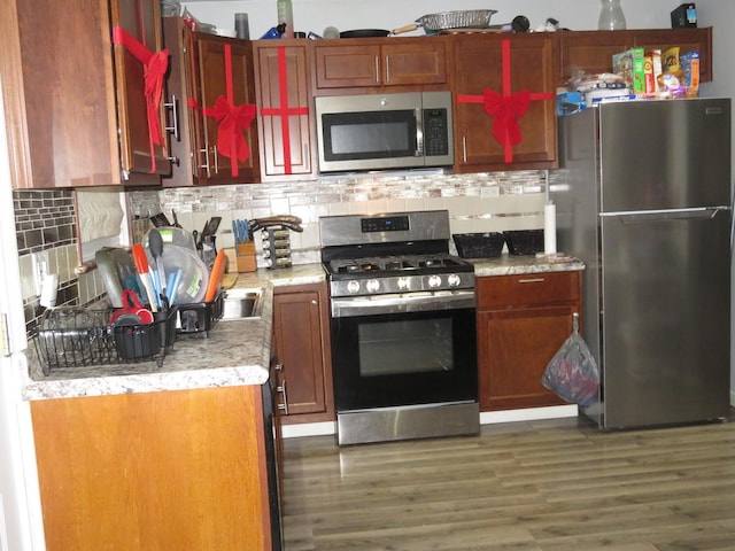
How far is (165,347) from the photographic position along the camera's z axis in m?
1.89

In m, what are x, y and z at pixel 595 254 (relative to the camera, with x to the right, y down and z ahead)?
(1.13, -0.11, 3.71)

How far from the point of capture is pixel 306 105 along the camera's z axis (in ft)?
12.8

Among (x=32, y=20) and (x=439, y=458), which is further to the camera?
(x=439, y=458)

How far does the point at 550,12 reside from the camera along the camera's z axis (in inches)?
168

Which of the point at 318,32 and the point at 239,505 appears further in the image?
the point at 318,32

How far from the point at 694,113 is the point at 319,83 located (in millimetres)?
1859

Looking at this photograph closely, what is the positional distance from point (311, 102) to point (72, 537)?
2629 mm

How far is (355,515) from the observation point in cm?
294

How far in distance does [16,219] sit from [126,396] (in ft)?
1.70

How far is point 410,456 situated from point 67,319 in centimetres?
206

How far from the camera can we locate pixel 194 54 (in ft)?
11.2

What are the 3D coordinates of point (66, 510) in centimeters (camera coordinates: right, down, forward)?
(-72, 56, 178)

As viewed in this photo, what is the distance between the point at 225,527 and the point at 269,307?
1141 mm

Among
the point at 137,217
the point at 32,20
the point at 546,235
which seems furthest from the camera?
the point at 546,235

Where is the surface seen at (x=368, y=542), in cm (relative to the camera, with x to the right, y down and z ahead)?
(0, 97, 272)

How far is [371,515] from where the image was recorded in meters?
2.93

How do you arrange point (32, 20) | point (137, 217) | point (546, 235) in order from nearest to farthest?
point (32, 20) < point (137, 217) < point (546, 235)

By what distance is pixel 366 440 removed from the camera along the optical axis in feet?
12.2

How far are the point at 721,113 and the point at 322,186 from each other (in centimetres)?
210

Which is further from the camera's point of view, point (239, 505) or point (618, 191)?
point (618, 191)

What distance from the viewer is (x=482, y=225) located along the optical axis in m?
4.36

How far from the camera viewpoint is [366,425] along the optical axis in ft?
12.2
